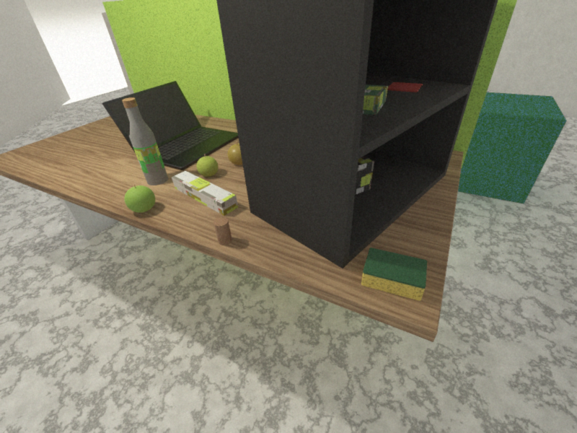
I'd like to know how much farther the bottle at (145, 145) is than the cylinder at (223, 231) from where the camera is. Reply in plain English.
Along the optical axis, the bottle at (145, 145) is offset behind the cylinder at (223, 231) by 17.6 centimeters.
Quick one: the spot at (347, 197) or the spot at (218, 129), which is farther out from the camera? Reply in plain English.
Comparing how far the spot at (218, 129) and the spot at (347, 197) are from the camera, the farther is the spot at (218, 129).
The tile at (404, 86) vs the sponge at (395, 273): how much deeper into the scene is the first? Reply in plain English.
Depth-wise, the tile at (404, 86) exceeds the sponge at (395, 273) by 17.8 centimeters.
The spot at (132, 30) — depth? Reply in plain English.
The spot at (132, 30) has a depth from the camera of 129.4 centimeters.
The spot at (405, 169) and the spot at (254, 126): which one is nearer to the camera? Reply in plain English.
From the camera's viewpoint, the closer of the spot at (405, 169) and the spot at (254, 126) is the spot at (254, 126).
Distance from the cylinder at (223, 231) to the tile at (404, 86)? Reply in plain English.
The straight-line distance between the tile at (404, 86) and the cylinder at (223, 231) is 51.7 centimeters.
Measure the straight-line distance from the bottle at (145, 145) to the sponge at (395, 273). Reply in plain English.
The distance separating the bottle at (145, 145) and the sponge at (395, 273) is roughly 68.9 centimeters.
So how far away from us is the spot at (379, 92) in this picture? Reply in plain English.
The spot at (379, 92) is at a depth of 54.6 centimeters.
